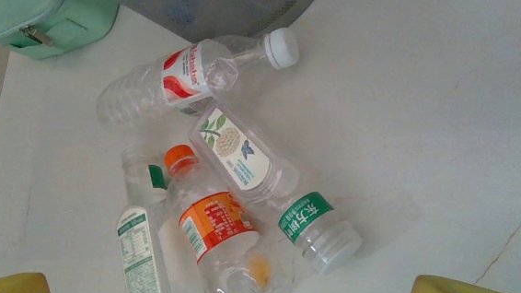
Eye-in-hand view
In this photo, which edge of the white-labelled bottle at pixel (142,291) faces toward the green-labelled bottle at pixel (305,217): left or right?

right

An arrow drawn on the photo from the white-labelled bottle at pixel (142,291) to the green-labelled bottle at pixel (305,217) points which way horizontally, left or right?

right

